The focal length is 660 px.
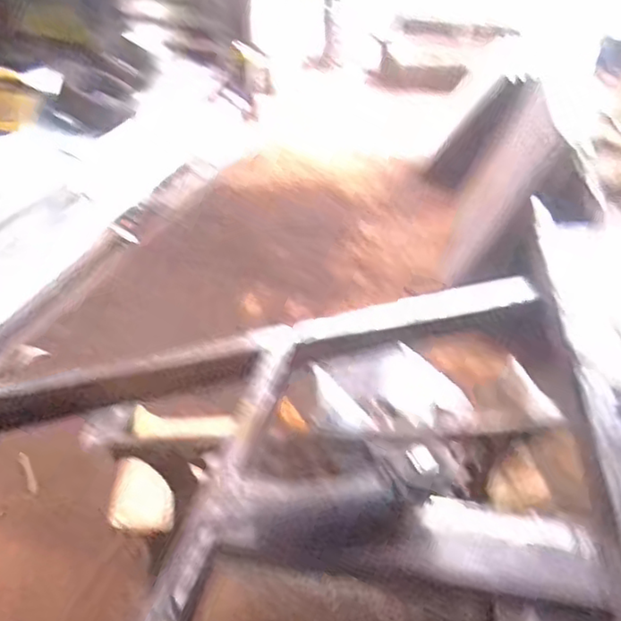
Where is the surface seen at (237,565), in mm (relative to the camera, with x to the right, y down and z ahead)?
(-204, 711, 1839)

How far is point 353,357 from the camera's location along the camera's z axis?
1.696 m

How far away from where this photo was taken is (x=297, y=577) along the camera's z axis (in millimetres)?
1836

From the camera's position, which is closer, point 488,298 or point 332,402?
point 488,298

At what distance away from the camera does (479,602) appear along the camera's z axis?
1.777 m

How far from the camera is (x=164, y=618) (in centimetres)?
76.6

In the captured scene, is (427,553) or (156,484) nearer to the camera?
(427,553)

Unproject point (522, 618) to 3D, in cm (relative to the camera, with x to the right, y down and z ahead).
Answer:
(56.7, 82.6, 176.4)

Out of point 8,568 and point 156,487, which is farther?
point 8,568

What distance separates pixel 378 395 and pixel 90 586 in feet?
3.206

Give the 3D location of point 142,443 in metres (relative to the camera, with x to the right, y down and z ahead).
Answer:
(-0.355, 0.281, 1.392)

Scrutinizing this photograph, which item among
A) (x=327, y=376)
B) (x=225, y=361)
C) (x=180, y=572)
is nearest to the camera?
(x=180, y=572)

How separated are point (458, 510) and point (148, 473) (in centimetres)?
95.8

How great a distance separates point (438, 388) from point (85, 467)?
116.0 centimetres

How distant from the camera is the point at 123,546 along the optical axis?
6.334ft

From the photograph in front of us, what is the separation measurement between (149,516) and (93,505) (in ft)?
1.383

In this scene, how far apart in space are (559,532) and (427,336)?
144.4cm

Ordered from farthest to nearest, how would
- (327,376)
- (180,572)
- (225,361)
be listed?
(327,376) → (225,361) → (180,572)

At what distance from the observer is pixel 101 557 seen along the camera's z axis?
6.239ft

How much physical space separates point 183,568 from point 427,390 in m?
0.969

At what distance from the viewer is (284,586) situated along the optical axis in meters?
1.823

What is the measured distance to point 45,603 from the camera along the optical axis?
1.800 m

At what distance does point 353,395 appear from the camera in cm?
169.8
